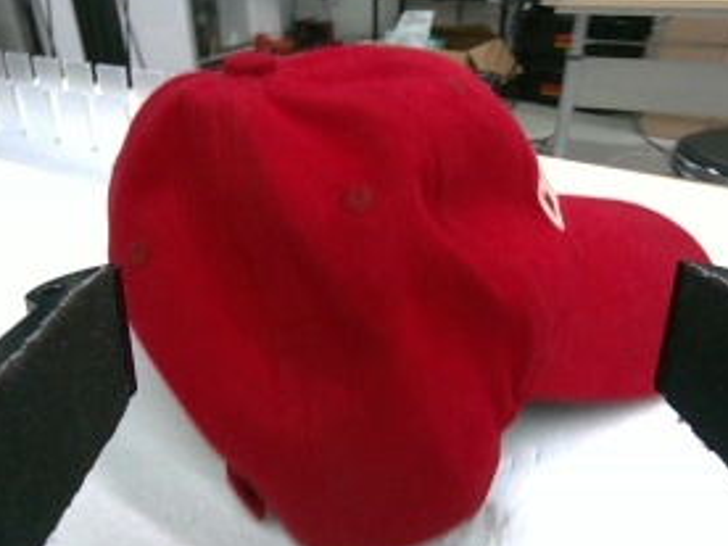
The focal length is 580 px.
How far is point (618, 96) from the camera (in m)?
1.71
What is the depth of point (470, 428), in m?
0.15
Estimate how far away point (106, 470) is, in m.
0.19
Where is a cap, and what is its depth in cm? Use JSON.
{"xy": [341, 294], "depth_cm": 14.0}
